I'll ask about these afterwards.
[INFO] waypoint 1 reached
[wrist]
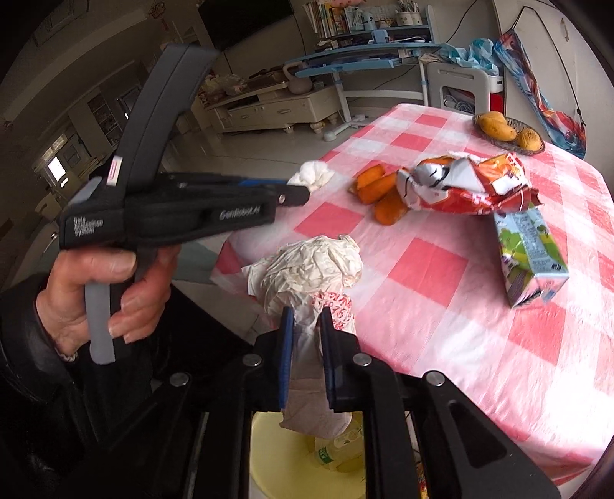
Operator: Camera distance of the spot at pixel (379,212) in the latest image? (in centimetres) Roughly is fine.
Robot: about 22 centimetres
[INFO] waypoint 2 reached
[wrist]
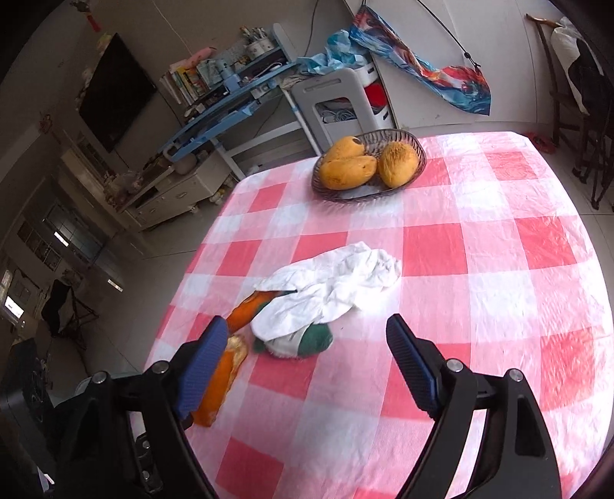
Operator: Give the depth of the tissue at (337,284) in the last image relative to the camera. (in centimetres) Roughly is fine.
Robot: about 18 centimetres
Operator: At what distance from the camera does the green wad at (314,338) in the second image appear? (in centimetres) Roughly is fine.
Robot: about 16 centimetres
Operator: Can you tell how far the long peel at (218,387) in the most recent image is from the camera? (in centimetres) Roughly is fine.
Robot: about 17 centimetres
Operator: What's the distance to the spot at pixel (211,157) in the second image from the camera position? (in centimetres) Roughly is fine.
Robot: about 135 centimetres
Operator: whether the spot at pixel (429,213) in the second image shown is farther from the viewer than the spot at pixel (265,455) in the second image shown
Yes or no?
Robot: yes
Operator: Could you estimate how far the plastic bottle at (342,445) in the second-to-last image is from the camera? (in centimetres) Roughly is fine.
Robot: about 36 centimetres
